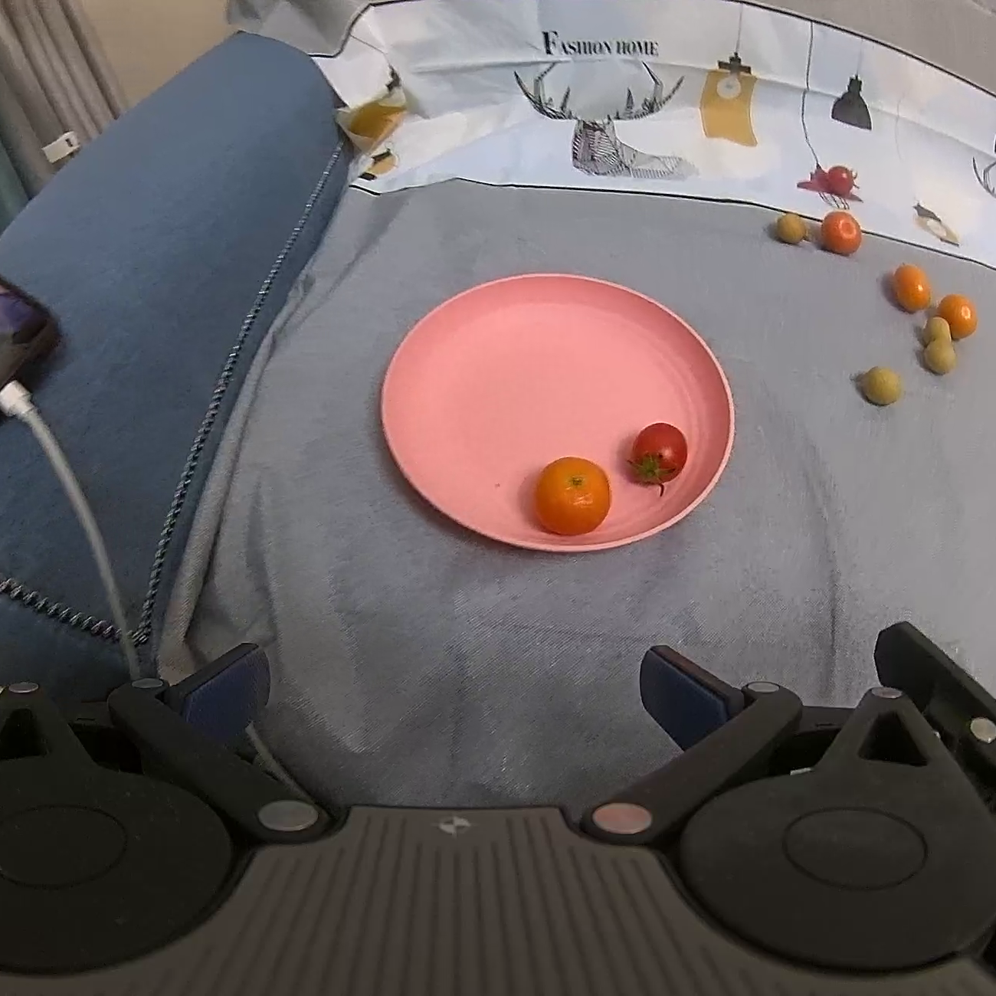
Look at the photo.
Q1. How wide should I open the fingers to get around the red tomato @ <658, 451>, in millimetres? Roughly is fine.
A1. 30 mm.

Q2. If you measured straight from the blue padded armrest @ <165, 247> to the pink plate @ <518, 375> with a ruler, what would you get, in millimetres? Roughly is fine.
A2. 227 mm.

